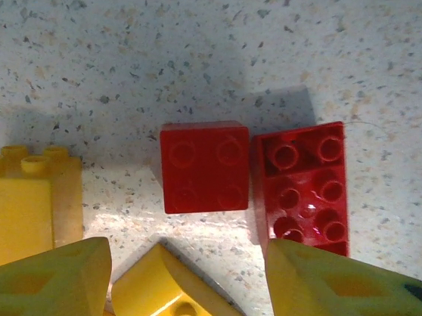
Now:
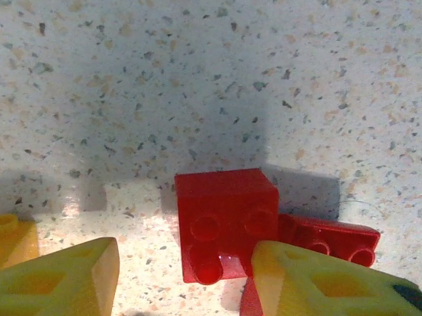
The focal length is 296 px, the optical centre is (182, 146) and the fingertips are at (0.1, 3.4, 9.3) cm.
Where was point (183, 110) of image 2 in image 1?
[197, 37]
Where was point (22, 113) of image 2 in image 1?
[60, 45]
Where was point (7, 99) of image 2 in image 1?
[49, 33]
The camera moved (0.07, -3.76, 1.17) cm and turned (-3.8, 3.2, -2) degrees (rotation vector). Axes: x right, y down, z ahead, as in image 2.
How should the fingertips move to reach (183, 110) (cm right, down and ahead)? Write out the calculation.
Match in image 1: (197, 37)
Lens distortion: small
Corrected for the turn = (197, 37) rotated by (3.8, -3.2, 2) degrees = (185, 15)
Shift in y = 15 − 110 = -95 px
Pixels from centre = 15 − 146 = -131 px
Depth = (focal length × move down − pixels from centre × move ahead) / shift = (296 × (-3.76) − (-131) × 1.17) / (-95) = (-1112.96 − (-153.27)) / (-95) = -959.69 / (-95) = 10.1 cm
Right of the camera = (x − centre x) × depth / focal length = (183 − 182) × 10.1 / 296 = 0.0 cm
Down from the camera = (y − centre y) × depth / focal length = (110 − 146) × 10.1 / 296 = -1.2 cm
Offset = (right, down, depth) − fingertips = (0.0, -1.2, 10.1) − (0.1, 3.4, 9.3) = (-0.1, -4.6, 0.8) cm
Would closing now pinch that exact spot? no
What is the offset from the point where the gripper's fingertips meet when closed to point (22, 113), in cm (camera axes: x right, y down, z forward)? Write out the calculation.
Match in image 1: (60, 45)
Lens distortion: small
Corrected for the turn = (60, 45) rotated by (3.8, -3.2, 2) degrees = (41, 15)
Shift in y = 15 − 113 = -98 px
Pixels from centre = 15 − 146 = -131 px
Depth = (focal length × move down − pixels from centre × move ahead) / shift = (296 × (-3.76) − (-131) × 1.17) / (-98) = (-1112.96 − (-153.27)) / (-98) = -959.69 / (-98) = 9.8 cm
Right of the camera = (x − centre x) × depth / focal length = (22 − 182) × 9.8 / 296 = -5.3 cm
Down from the camera = (y − centre y) × depth / focal length = (113 − 146) × 9.8 / 296 = -1.1 cm
Offset = (right, down, depth) − fingertips = (-5.3, -1.1, 9.8) − (0.1, 3.4, 9.3) = (-5.4, -4.5, 0.5) cm
Would closing now pinch that exact spot? no
